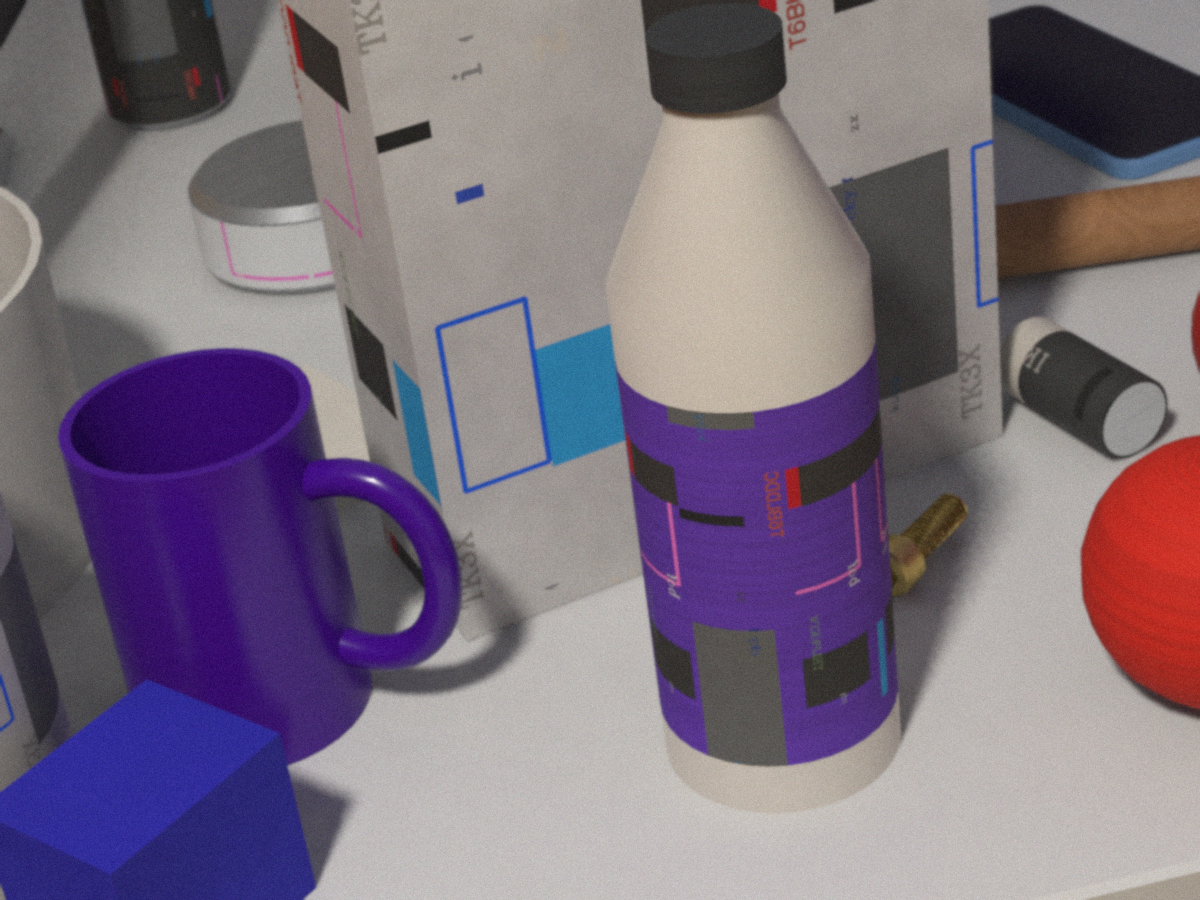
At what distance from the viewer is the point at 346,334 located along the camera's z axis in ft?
2.237

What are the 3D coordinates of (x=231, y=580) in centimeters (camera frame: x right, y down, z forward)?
(-9.3, 3.3, 60.3)

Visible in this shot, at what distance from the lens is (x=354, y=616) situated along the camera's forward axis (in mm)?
645

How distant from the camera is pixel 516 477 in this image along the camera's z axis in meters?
0.656

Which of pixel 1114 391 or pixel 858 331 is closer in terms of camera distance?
pixel 858 331

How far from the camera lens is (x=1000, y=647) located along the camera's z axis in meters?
0.643

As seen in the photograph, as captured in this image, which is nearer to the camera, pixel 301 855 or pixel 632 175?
pixel 301 855

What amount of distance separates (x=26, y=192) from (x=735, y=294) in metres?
0.525

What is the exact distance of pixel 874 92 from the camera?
0.654 meters

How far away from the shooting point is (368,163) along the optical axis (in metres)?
0.605

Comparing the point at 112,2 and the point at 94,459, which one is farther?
the point at 112,2

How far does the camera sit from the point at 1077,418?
27.95 inches

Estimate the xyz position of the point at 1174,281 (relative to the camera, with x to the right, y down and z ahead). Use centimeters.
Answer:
(19.2, -5.6, 80.1)

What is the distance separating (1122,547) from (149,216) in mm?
480

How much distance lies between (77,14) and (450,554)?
0.622 metres

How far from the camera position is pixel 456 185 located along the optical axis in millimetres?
609

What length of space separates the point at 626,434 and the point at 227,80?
50.9cm
